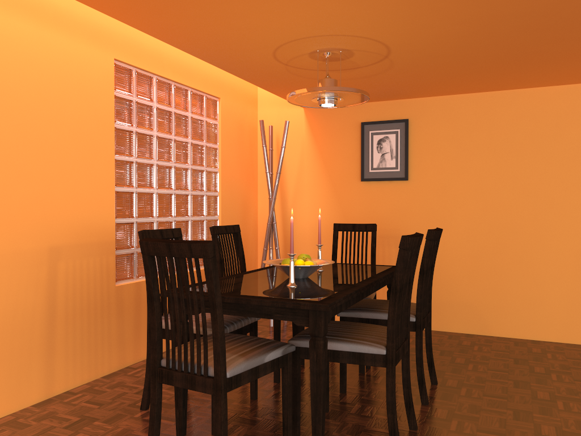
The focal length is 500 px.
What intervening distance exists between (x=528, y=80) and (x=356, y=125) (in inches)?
49.0

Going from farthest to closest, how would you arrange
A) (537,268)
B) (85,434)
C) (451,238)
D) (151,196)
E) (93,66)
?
(451,238) > (537,268) > (151,196) > (93,66) > (85,434)

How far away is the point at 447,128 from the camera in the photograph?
3.64 m

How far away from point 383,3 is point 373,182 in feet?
6.46

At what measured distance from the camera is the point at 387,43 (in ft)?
8.21

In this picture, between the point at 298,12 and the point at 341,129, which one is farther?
the point at 341,129

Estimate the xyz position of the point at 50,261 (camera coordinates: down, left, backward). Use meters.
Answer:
(0.21, 1.13, -2.38)

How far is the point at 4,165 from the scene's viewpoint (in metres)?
2.16

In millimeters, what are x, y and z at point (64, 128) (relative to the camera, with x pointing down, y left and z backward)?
(-435, 1098, -2449)

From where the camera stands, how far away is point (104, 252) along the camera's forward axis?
269 cm

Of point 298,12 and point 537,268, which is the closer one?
point 298,12

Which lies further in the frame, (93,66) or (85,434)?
(93,66)

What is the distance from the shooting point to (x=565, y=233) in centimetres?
334

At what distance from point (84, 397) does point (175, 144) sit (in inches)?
63.1

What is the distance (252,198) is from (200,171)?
0.76 m

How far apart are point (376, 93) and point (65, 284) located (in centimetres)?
238

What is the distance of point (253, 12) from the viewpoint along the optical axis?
2.10m

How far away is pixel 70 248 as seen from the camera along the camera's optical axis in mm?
2483

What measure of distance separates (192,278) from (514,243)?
2674mm

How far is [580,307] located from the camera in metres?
3.32

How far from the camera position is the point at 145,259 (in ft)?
5.27

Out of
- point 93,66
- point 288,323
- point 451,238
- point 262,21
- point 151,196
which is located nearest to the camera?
point 262,21

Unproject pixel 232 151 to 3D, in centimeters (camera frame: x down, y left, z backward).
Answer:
(-52, 45, -390)
